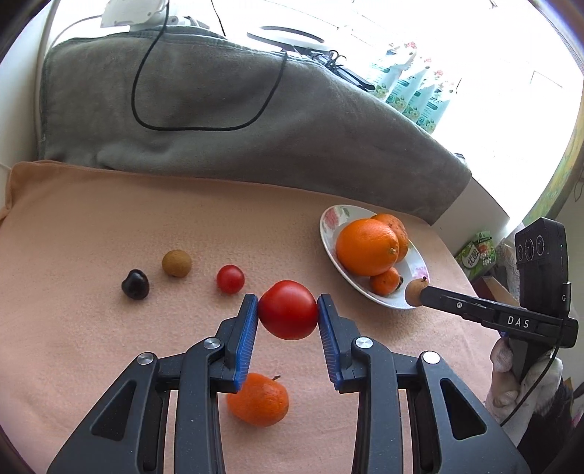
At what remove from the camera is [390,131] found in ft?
0.975

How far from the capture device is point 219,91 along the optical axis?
0.676 ft

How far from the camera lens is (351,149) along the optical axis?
0.304 metres

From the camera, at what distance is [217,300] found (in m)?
0.186

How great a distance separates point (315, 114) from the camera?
24.8 cm

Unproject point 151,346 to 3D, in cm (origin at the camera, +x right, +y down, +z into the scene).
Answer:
(-10.7, 8.3, 13.3)

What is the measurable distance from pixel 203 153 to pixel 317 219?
0.182m

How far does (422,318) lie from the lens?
0.259m

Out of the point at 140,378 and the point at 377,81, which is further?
the point at 377,81

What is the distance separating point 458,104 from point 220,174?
0.913 metres

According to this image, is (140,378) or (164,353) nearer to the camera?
(140,378)

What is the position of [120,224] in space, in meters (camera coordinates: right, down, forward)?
(-0.185, -0.015, 0.192)

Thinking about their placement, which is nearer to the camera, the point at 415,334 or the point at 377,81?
the point at 415,334

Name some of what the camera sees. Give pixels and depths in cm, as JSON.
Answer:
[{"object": "tan longan", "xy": [176, 262], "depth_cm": 17.6}, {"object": "dark cherry", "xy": [134, 285], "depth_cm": 14.7}, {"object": "mandarin", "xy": [260, 399], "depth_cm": 10.8}, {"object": "small tomato", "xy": [230, 279], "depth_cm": 18.7}, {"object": "red tomato", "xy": [288, 310], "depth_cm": 10.6}, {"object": "flowered bowl", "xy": [331, 218], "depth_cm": 30.3}]

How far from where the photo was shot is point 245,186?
1.011 feet

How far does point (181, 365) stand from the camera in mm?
67

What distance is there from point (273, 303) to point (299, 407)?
0.104m

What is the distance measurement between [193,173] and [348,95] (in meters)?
0.225
